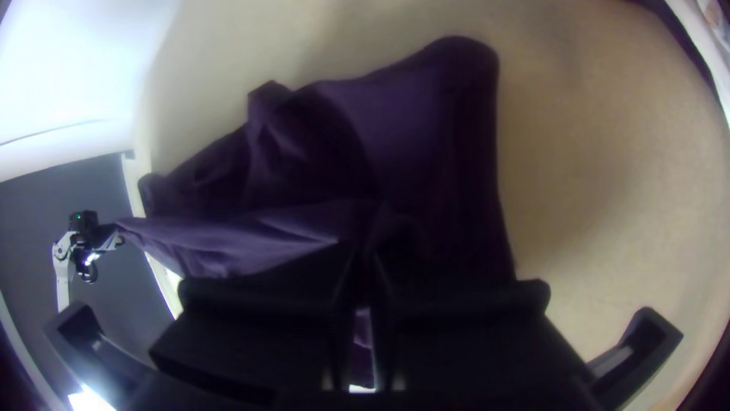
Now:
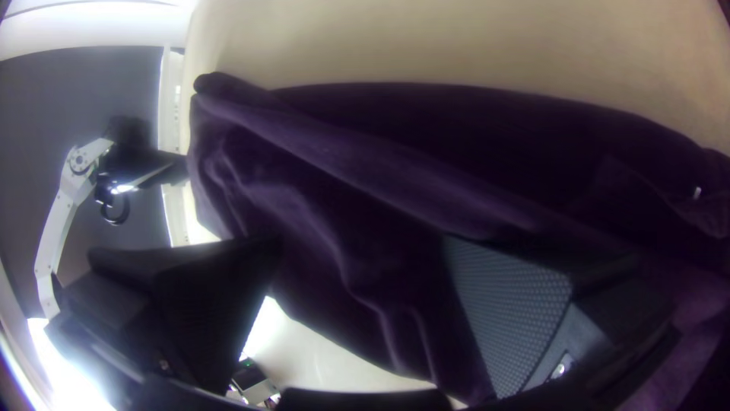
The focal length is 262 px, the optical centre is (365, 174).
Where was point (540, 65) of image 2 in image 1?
[200, 136]
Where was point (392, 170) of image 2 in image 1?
[177, 192]
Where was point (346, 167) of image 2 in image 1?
[172, 196]
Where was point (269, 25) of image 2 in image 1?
[158, 142]
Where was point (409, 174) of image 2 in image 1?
[179, 192]
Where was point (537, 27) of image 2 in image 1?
[198, 121]
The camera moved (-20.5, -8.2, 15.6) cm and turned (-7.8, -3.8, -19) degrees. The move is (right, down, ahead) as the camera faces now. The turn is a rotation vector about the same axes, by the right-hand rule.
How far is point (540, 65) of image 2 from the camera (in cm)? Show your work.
Match in image 1: (200, 136)
Lens distortion: too large to triangulate
Depth by eye ≈ 8.2 cm
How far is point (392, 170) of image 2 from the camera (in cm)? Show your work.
Match in image 1: (177, 192)
Lens distortion: too large to triangulate
Depth by eye ≈ 10.3 cm
